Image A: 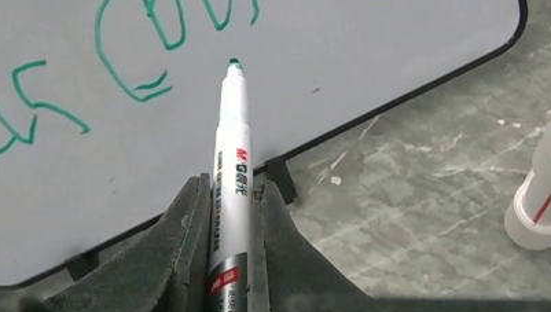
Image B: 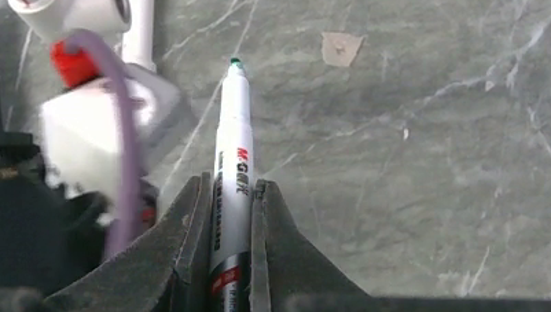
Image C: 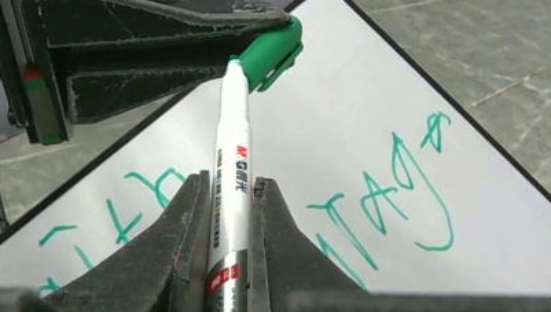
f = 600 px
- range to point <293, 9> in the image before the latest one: 20.0 in.
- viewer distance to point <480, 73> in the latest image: 26.2 in.
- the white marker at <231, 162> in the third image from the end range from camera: 5.7 in.
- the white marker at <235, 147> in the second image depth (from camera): 6.0 in.
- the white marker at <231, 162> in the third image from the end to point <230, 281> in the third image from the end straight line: 1.6 in.
